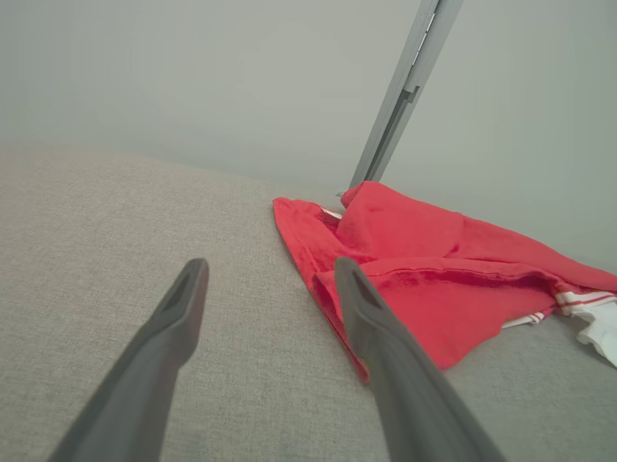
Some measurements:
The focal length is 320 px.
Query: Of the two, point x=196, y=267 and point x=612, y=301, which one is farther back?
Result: Point x=612, y=301.
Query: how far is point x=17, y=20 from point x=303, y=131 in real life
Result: Roughly 586 millimetres.
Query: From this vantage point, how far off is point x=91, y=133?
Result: Somewhere near 656 millimetres.
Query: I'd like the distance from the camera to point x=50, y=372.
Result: It's 155 millimetres away.
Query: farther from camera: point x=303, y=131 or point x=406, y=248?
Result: Probably point x=303, y=131.
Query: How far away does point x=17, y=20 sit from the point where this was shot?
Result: It's 529 millimetres away.
